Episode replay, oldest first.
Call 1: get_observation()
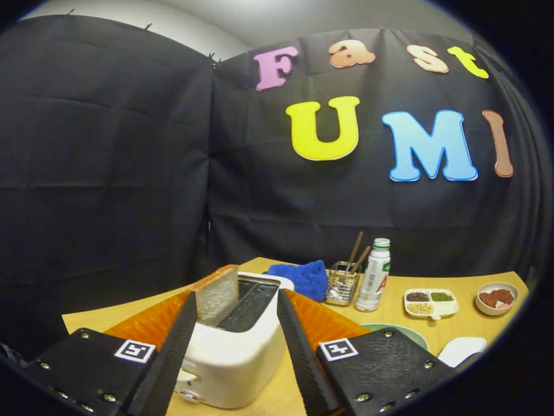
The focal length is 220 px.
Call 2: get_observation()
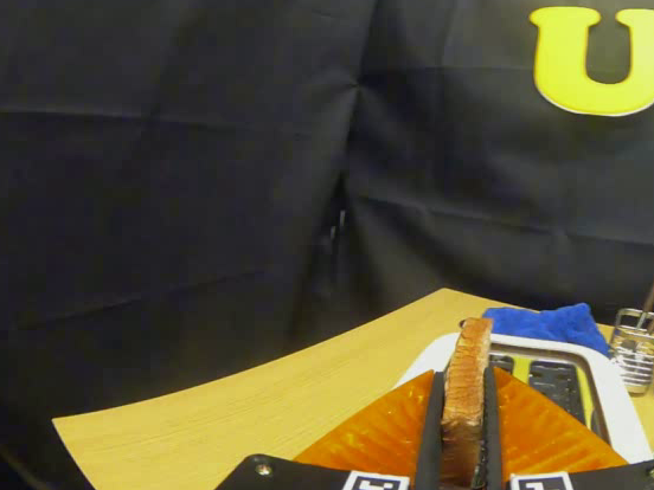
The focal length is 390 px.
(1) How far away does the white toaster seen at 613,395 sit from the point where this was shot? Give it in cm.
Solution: roughly 14.7 cm
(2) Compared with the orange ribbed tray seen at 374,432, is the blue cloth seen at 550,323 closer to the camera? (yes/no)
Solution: no
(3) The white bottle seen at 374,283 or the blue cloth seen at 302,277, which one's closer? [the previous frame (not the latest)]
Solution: the white bottle
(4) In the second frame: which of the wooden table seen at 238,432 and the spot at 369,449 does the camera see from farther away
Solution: the wooden table seen at 238,432
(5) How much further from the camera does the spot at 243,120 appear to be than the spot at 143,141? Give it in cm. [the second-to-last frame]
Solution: roughly 24.2 cm
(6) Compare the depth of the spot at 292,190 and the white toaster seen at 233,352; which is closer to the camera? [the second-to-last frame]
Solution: the white toaster seen at 233,352
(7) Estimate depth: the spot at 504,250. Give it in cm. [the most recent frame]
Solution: roughly 77.2 cm
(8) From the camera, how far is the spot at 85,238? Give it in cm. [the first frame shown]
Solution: roughly 58.4 cm
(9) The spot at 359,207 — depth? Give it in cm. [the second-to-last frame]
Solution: roughly 78.7 cm
